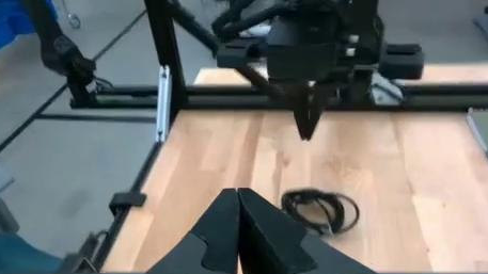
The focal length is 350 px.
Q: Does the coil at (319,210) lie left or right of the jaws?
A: right
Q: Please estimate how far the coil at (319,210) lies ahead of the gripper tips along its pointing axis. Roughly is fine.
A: 0.33 meters
